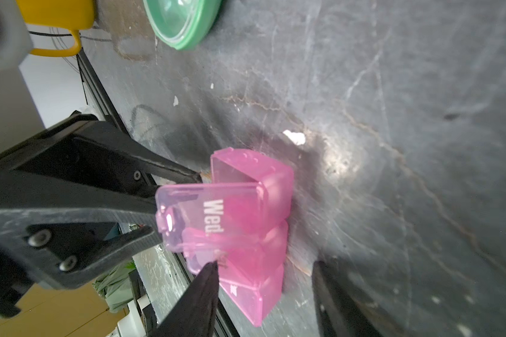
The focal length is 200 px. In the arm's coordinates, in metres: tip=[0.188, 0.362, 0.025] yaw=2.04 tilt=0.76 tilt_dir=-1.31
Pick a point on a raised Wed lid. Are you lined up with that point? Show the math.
Raised Wed lid: at (201, 218)
Spot straight below the gripper: (266, 271)
Gap right in the image ≈ -0.019 m
Gap up in the image ≈ 0.030 m
Image right, in the arm's axes = (cos(yaw), sin(yaw)) = (cos(2.04), sin(2.04)) = (-0.452, 0.892)
Image up, in the arm's axes = (-sin(yaw), cos(yaw)) = (-0.892, -0.452)
Move = gap right × image right + gap up × image up = -0.019 × (-0.452, 0.892) + 0.030 × (-0.892, -0.452) = (-0.018, -0.031) m
Goal = tip + move = (0.188, 0.362) + (-0.018, -0.031) = (0.170, 0.331) m
Distance to move = √((-0.018)² + (-0.031)²) = 0.036 m
Lined up (within 0.02 m)? 0.036 ≥ 0.02, so no
